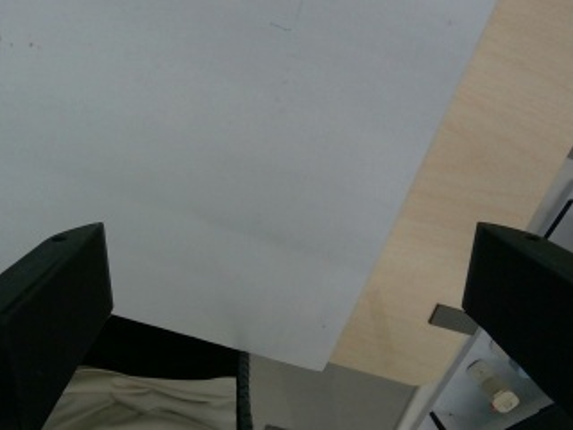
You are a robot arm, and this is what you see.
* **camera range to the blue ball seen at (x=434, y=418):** not in this picture
* **camera range to the white sheet seen at (x=185, y=135):** 32.8 centimeters
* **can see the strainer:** no
